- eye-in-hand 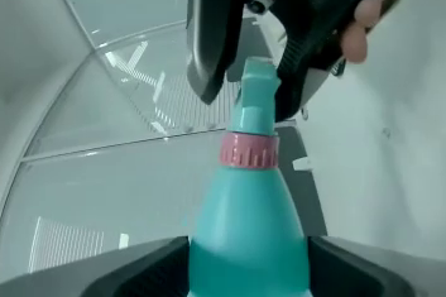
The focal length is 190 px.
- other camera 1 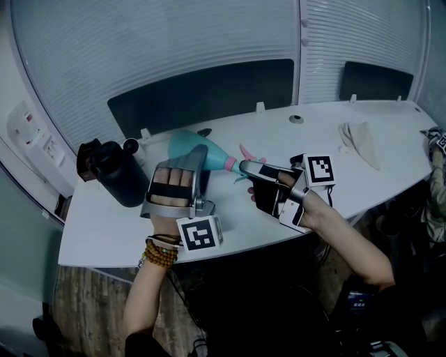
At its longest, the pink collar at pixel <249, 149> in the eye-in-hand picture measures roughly 2 centimetres.
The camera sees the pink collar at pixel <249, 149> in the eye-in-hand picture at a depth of 6 centimetres.
